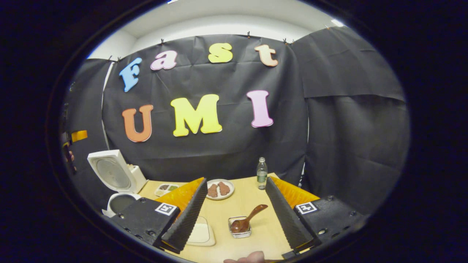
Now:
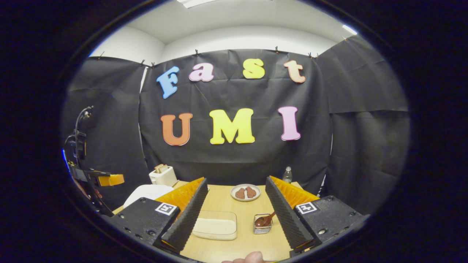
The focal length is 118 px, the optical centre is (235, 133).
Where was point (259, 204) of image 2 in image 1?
[234, 202]
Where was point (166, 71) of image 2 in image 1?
[130, 63]
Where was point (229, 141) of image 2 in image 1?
[194, 131]
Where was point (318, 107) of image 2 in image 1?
[292, 91]
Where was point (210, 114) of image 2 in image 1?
[172, 103]
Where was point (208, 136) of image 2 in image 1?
[170, 127]
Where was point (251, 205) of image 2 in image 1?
[226, 204]
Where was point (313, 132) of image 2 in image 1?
[287, 118]
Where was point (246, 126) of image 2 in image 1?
[212, 114]
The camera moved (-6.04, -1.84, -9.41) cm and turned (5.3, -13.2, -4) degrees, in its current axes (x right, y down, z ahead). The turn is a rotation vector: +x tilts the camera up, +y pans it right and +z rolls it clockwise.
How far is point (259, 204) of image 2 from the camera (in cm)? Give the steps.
In image 1: (234, 202)
Lens distortion: too large to triangulate
Depth ~ 57.1 cm
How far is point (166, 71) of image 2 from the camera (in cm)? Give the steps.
In image 1: (130, 63)
Lens distortion: too large to triangulate
Depth ~ 85.7 cm
